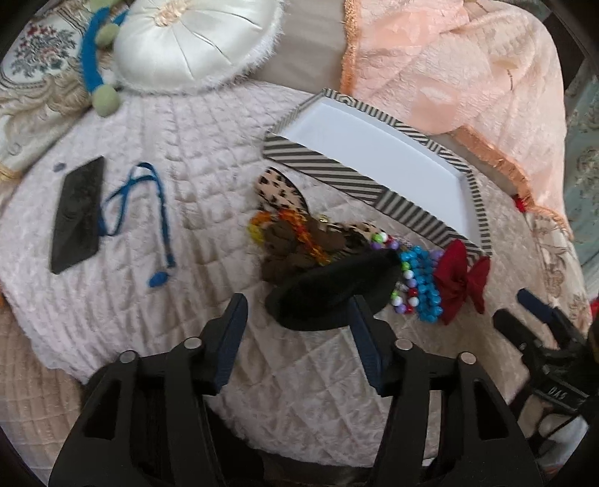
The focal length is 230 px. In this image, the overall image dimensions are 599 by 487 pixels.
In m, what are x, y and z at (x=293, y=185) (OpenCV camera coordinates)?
(-0.003, -0.054, 0.204)

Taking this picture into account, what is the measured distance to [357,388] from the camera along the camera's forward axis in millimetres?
159

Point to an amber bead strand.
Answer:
(300,232)

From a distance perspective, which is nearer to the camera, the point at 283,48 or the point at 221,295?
the point at 221,295

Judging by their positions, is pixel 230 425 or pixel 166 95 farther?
pixel 166 95

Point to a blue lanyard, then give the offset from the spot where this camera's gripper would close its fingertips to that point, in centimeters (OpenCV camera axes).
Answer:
(164, 212), offset (-12.2, -6.5, 5.7)

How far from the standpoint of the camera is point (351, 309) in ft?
0.36

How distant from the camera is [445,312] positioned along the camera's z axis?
0.606ft

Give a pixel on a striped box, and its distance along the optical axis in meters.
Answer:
(330, 176), 0.254 meters

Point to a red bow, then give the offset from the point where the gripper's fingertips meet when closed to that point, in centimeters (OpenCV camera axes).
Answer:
[461,281], offset (17.0, 0.2, 6.2)

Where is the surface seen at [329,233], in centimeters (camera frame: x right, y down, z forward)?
(2.7, -1.0, 19.2)

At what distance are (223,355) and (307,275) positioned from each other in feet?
0.27

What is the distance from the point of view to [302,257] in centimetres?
16.8

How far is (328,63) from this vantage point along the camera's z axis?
400mm

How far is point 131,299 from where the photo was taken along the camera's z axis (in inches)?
6.15

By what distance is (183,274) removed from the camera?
0.17 m

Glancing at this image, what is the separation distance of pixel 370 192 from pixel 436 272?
4.50 inches

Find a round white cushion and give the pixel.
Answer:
(195, 41)

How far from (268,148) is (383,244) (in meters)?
0.17

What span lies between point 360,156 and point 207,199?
22.1 centimetres

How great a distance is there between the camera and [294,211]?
0.20m

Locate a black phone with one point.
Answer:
(79, 214)

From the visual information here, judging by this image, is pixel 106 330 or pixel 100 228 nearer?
pixel 106 330
